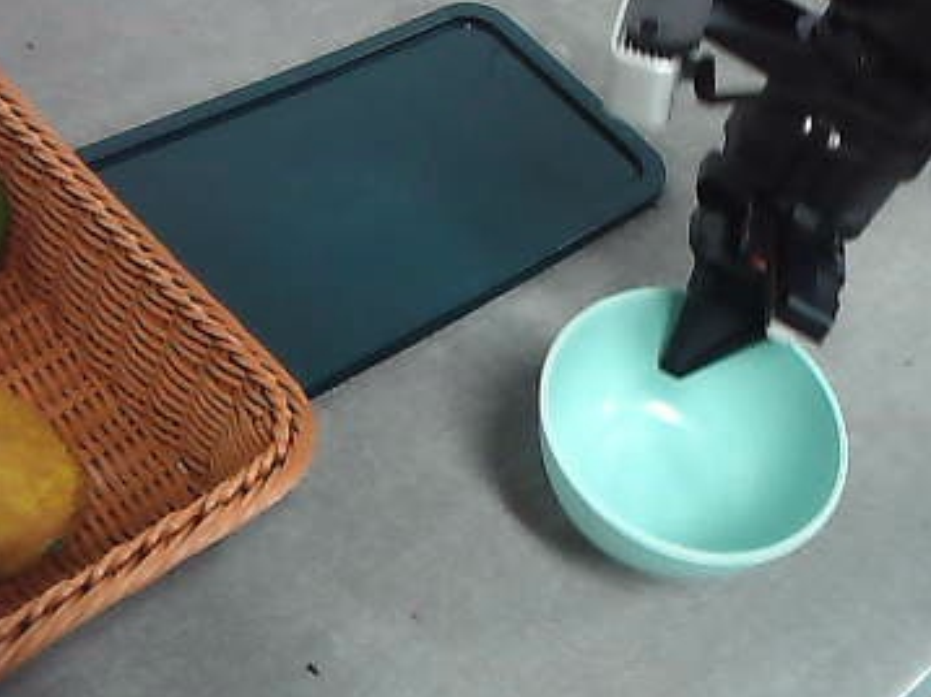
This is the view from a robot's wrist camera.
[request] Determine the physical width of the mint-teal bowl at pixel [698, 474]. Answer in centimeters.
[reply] 12.2 centimeters
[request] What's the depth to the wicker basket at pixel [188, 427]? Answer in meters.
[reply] 0.447 meters
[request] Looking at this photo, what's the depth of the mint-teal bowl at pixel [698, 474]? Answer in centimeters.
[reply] 50.8 centimeters
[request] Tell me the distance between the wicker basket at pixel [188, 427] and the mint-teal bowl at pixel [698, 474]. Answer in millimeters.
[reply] 209 millimeters
